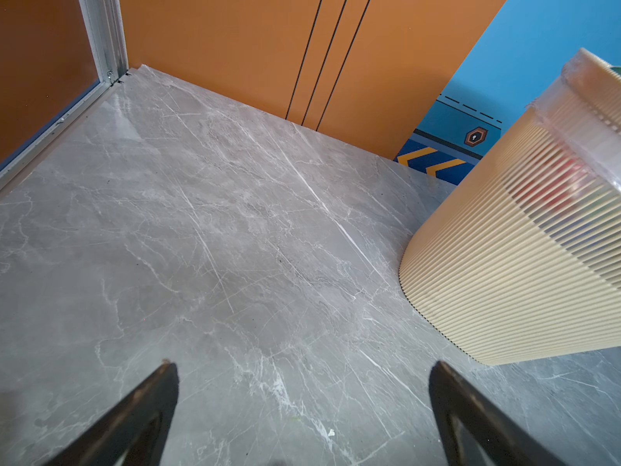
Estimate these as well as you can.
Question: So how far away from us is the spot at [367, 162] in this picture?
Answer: 22.8 in

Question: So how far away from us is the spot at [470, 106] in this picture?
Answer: 21.3 in

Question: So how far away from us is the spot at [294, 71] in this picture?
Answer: 19.7 in

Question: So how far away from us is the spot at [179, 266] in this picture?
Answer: 12.2 in

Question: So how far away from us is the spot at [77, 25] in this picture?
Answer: 15.9 in

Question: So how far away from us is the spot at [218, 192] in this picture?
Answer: 15.3 in

